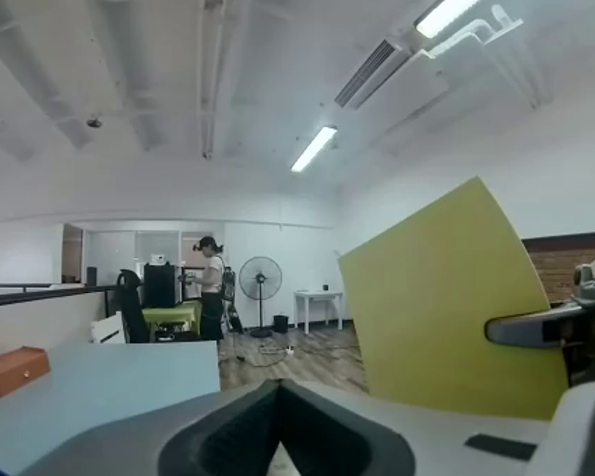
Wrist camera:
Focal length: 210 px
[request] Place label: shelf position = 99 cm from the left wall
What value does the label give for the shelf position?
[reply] 99 cm
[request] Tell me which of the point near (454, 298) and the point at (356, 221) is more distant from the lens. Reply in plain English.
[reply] It's the point at (356, 221).
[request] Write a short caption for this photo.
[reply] A person in a cap stands near a large fan in a white room, with a yellow-green panel in the foreground.
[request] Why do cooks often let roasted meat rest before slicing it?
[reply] Resting helps the meat hold on to its juices when it is cut.
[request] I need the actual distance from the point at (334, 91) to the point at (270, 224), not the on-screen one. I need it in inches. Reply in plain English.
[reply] Straight line: 96.3 inches.
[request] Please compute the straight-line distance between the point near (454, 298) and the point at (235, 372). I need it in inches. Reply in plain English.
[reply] It comes to 93.0 inches.
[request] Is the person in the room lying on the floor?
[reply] No, the person is standing.
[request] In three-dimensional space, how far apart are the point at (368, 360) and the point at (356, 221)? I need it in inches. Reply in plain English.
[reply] About 155.1 inches.
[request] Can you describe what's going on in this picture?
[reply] A wide view of a white room with ceiling lights shows a person in a cap and light top standing by a green-covered table, with a standing fan and a small white table behind, and a big yellow-green panel held up on the right.
